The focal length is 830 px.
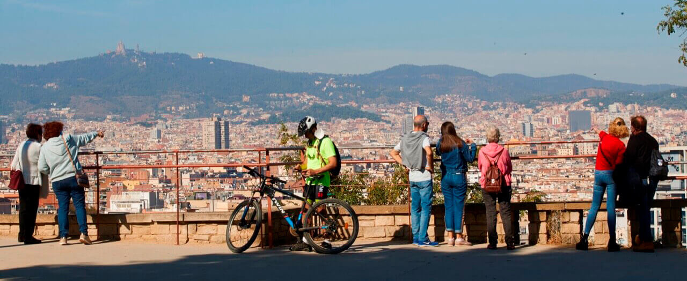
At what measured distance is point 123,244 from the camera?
10227 mm

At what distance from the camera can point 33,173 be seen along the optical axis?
10.2 meters

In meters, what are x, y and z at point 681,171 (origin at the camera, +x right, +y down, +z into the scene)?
(7.99, 0.73, 19.55)

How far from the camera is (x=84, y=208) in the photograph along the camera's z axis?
10094 mm

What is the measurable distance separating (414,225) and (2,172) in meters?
6.22

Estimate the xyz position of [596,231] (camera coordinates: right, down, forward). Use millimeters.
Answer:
(3033, 1090, 9922)

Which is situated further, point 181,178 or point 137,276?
point 181,178

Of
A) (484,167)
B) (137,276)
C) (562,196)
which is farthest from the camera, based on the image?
(562,196)

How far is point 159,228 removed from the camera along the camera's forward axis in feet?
34.1

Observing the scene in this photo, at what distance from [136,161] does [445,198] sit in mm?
29257

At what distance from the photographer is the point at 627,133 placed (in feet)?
29.7

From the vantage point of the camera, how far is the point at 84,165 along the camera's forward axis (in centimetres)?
1073

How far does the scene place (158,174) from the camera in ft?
51.7

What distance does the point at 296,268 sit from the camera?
8234 mm

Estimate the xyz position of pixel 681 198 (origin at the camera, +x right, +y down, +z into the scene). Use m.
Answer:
(4.00, 0.68, 9.80)

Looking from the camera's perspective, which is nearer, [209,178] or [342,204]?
[342,204]

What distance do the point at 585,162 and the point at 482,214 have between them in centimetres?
235

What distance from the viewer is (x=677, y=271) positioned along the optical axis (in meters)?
7.82

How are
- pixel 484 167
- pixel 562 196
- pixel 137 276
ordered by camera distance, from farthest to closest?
pixel 562 196
pixel 484 167
pixel 137 276

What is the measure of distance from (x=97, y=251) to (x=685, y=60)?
1036cm

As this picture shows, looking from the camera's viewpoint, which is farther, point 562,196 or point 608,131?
point 562,196

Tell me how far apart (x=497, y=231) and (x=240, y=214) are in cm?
315

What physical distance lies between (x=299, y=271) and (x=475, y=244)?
2.79m
